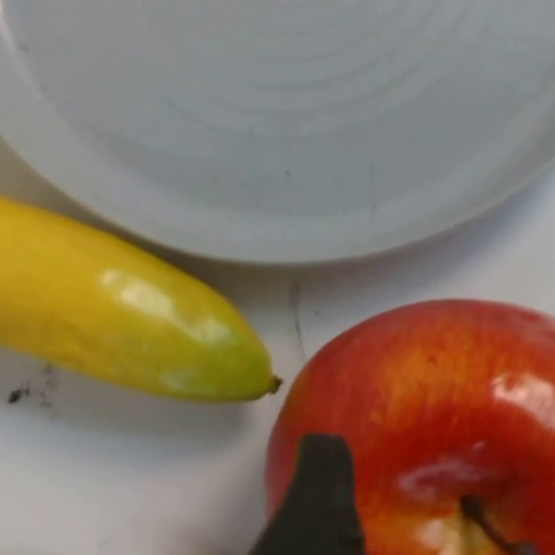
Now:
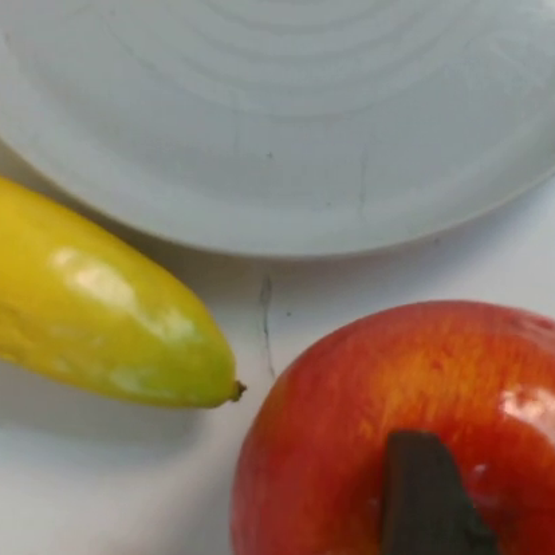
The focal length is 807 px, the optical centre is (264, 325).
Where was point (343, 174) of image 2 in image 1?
[356, 183]
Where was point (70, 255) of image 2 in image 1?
[115, 275]
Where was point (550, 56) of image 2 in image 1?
[540, 60]
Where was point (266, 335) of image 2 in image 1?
[298, 333]
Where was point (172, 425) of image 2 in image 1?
[218, 418]
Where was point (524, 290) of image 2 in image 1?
[531, 276]
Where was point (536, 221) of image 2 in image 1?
[538, 212]
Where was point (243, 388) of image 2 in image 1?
[279, 381]
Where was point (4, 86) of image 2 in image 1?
[53, 130]
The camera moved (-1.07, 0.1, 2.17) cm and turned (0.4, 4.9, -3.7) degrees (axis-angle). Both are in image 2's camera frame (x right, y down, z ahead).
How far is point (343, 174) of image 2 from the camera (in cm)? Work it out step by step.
Match in image 1: (356, 183)
Lens distortion: small
Without the rotation = (356, 183) rotated by (-0.4, -4.9, 3.7) degrees = (295, 194)
Parallax in x = 295 - 343 = -48 px
Pixels from centre = 295 - 264 = 31 px
Depth = (focal length * move right - pixels from centre * move ahead) / parallax = (807 * (-1.07) - 31 * 2.17) / (-48) = (-863.49 - 67.27) / (-48) = -930.76 / (-48) = 19.4 cm
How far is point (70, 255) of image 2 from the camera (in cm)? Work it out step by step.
Match in image 1: (115, 275)
Lens distortion: small
Without the rotation = (115, 275) rotated by (-0.4, -4.9, 3.7) degrees = (46, 268)
Parallax in x = 46 - 70 = -24 px
Pixels from centre = 46 - 264 = -218 px
Depth = (focal length * move right - pixels from centre * move ahead) / parallax = (807 * (-1.07) - (-218) * 2.17) / (-24) = (-863.49 - (-473.06)) / (-24) = -390.43 / (-24) = 16.3 cm
